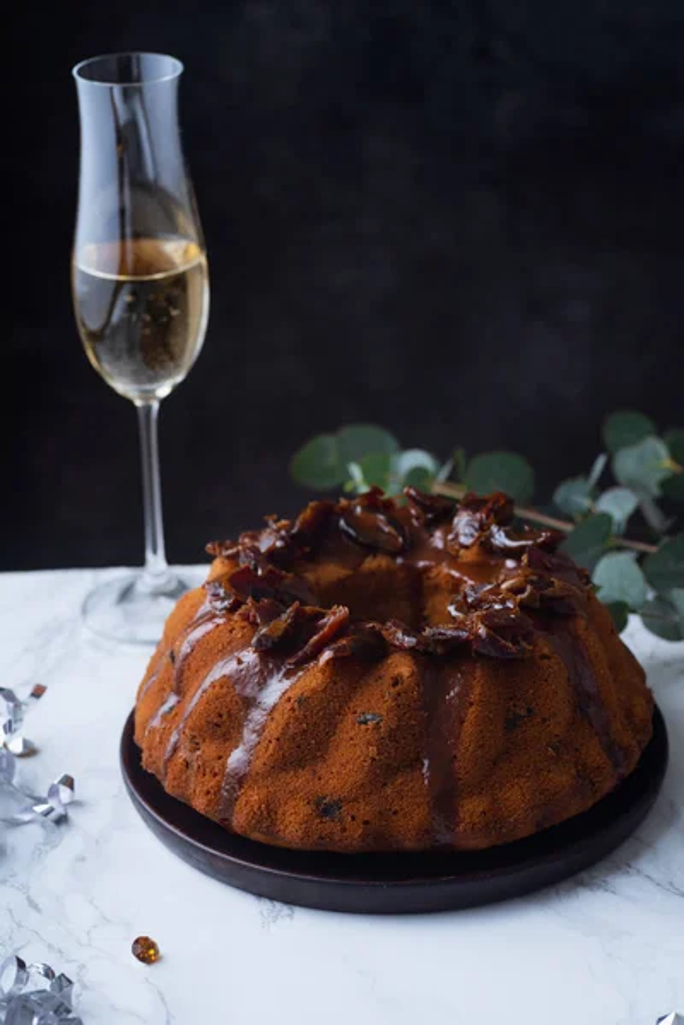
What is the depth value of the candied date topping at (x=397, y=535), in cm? 97.3 centimeters
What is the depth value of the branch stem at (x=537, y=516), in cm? 119.3 centimeters
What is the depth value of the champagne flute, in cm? 108.8 centimeters
